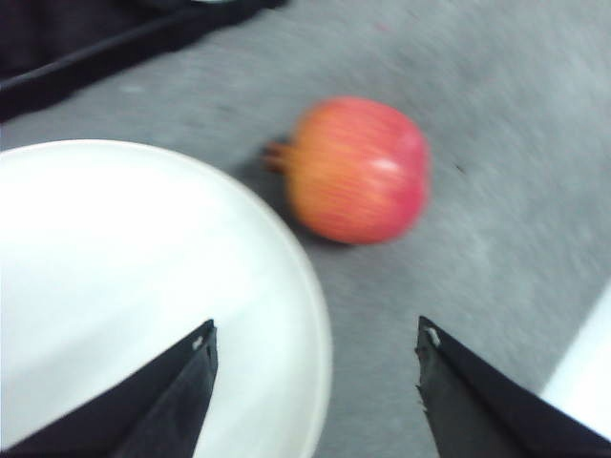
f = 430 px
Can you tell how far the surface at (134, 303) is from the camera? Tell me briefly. Its depth is about 21.8 cm.
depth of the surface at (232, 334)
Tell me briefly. 22.4 cm, roughly.
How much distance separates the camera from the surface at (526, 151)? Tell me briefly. Depth: 34.0 cm.
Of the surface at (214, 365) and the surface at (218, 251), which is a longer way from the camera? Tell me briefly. The surface at (218, 251) is further away.
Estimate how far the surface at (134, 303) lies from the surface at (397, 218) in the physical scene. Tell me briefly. I get 13.9 cm.
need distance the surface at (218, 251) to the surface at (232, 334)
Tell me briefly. The distance is about 4.6 cm.
